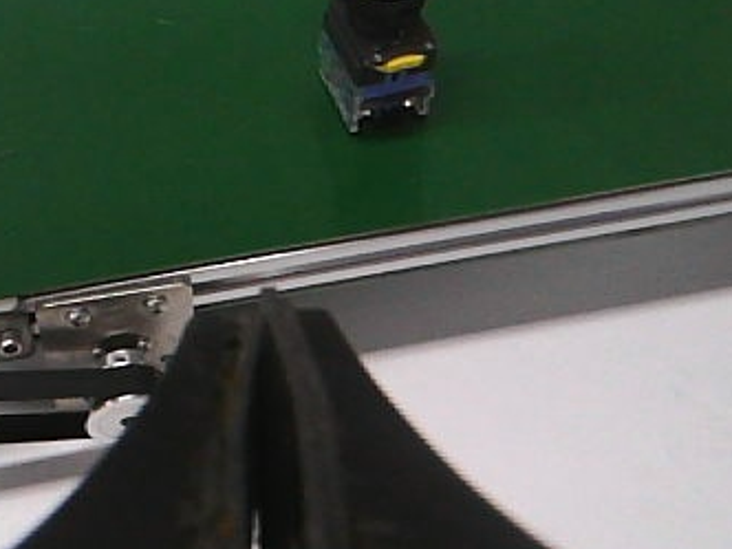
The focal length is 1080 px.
distance from the surface at (x=360, y=287) to the surface at (x=278, y=140) is roughly 5.8 centimetres
The surface at (x=360, y=287) has a depth from the camera of 37.0 centimetres.
Measured point to point, the surface at (x=78, y=241) and the surface at (x=173, y=42) are 9.7 centimetres apart.
The actual distance between the surface at (x=622, y=422) and the surface at (x=402, y=126) is close to 12.9 centimetres.
From the lens, the surface at (x=402, y=126) is about 38.0 centimetres away.
The depth of the surface at (x=173, y=42) is 39.7 centimetres.
In camera coordinates, the surface at (x=622, y=422) has a depth of 40.3 centimetres.
Along the camera's viewing axis, the surface at (x=78, y=241) is 34.1 centimetres out.
